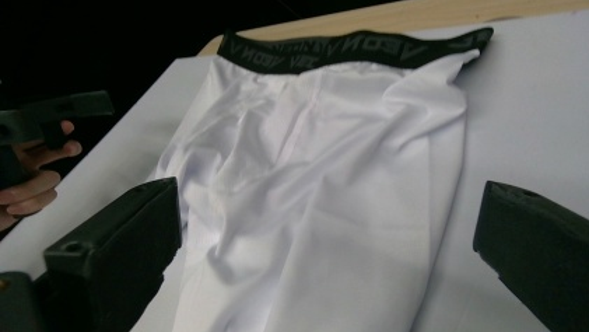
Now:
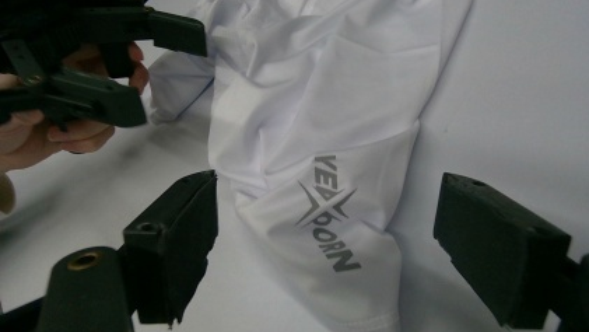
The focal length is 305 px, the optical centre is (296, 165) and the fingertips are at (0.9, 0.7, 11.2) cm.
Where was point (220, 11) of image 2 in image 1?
[193, 165]
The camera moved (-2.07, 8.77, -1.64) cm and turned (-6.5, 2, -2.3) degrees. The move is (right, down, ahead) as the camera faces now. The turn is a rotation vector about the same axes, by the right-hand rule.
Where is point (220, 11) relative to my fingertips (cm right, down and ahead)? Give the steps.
Same point in image 1: (193, 165)
Lens distortion: small
Without the rotation = (193, 165) rotated by (6.5, -2, 2.3) degrees = (181, 126)
Disparity in y = 126 - 11 = 115 px
Pixels from centre = 126 - 165 = -39 px
Depth = (focal length × move down - pixels from centre × move ahead) / disparity = (305 × 8.77 - (-39) × (-1.64)) / 115 = (2674.85 - 63.96) / 115 = 2610.89 / 115 = 22.7 cm
Right of the camera = (x - centre x) × depth / focal length = (220 - 296) × 22.7 / 305 = -5.7 cm
Down from the camera = (y - centre y) × depth / focal length = (11 - 165) × 22.7 / 305 = -11.5 cm
From the fingertips = (right, down, depth) - fingertips = (-5.7, -11.5, 22.7) - (0.9, 0.7, 11.2) = (-6.6, -12.2, 11.5) cm
Would closing now pinch that exact spot? no
